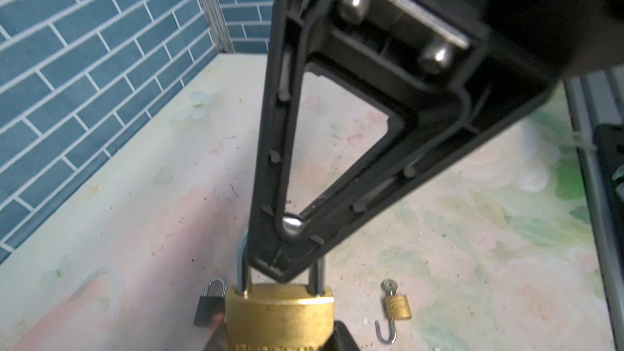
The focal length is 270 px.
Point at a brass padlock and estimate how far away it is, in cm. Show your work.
Pixel: (279, 317)
Opposite edges: (225, 303), (333, 314)
Size in pixels = √((333 - 225)² + (314 - 303)²) = 109 px
Physical size ≈ 3.5 cm
Distance = focal length · physical size / size in pixels = 270 · 3.5 / 109 = 8.7 cm
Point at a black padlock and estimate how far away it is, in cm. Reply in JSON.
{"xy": [210, 312], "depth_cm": 29.4}
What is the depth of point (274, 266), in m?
0.080
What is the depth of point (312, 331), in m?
0.085
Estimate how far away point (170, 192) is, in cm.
44.0
